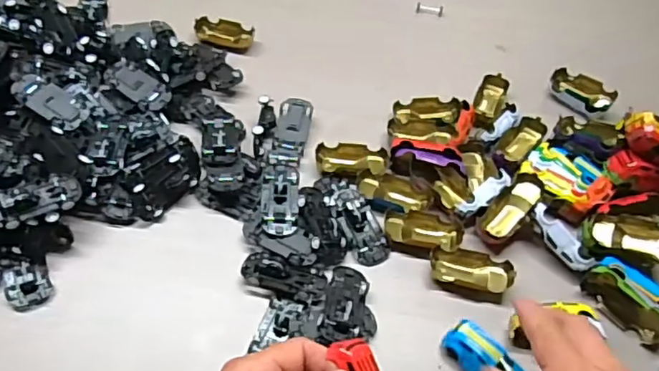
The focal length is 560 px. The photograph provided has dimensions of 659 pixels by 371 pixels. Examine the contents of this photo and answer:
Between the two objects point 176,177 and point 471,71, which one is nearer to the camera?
point 176,177

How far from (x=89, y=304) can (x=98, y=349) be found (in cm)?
3.8

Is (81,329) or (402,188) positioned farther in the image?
(402,188)

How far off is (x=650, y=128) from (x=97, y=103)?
1.539ft

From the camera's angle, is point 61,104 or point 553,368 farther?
point 61,104

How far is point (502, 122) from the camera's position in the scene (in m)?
0.52

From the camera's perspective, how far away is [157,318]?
410 millimetres

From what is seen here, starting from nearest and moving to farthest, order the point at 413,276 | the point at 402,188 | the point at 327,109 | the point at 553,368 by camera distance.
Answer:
the point at 553,368
the point at 413,276
the point at 402,188
the point at 327,109

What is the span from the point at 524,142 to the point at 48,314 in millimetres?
433

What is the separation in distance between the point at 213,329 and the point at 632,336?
315mm

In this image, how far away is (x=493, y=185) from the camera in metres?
0.47

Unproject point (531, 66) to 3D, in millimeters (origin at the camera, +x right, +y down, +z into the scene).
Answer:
(218, -128, 606)

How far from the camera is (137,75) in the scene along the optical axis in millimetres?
514

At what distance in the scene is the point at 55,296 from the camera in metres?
0.41

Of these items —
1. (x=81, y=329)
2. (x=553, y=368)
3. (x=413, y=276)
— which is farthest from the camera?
(x=413, y=276)

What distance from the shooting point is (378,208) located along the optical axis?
0.47 metres

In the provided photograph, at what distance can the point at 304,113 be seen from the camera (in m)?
0.52

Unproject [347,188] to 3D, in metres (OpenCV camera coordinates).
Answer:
(0.015, 0.003, 0.475)

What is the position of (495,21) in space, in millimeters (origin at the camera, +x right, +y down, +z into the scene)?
(194, -192, 657)

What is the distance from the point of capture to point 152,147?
18.62 inches

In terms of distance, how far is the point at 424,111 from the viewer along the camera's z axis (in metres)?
0.55

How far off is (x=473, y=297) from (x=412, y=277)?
0.05m

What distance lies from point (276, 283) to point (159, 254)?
0.325 feet
